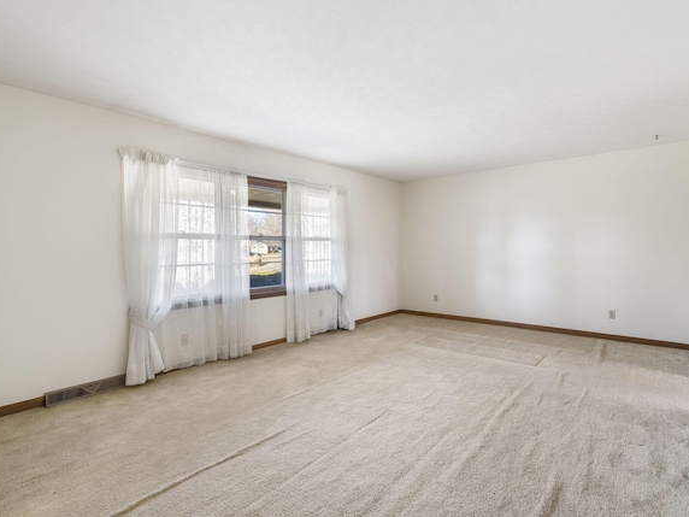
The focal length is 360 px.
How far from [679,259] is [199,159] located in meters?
5.91

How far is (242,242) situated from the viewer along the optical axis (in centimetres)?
431

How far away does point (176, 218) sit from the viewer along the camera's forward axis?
3.77 metres

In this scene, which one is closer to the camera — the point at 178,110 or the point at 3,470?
the point at 3,470

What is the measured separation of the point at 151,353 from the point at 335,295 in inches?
107

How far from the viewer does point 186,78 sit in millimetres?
2730

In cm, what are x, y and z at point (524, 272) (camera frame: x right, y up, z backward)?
(284, -23, -556)

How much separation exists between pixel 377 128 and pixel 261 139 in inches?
54.8

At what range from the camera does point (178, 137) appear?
3.87 metres

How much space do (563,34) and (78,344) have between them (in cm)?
439

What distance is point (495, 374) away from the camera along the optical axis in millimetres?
3580

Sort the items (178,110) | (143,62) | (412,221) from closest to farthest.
(143,62) → (178,110) → (412,221)

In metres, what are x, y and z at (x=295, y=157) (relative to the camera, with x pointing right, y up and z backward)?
(-0.69, 1.44, -5.06)

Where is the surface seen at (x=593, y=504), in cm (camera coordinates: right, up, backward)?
(123, -121, -174)

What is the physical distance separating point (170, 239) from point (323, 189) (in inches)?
93.1

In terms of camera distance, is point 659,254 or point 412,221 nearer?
point 659,254

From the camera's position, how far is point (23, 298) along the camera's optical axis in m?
2.92

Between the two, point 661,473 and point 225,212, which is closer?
point 661,473

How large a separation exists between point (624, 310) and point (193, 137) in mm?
5865

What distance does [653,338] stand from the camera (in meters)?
4.53

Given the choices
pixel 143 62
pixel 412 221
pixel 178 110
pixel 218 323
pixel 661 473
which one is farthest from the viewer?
pixel 412 221

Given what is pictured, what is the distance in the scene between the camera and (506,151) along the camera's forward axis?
4.77 meters

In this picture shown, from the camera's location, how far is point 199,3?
1896 millimetres
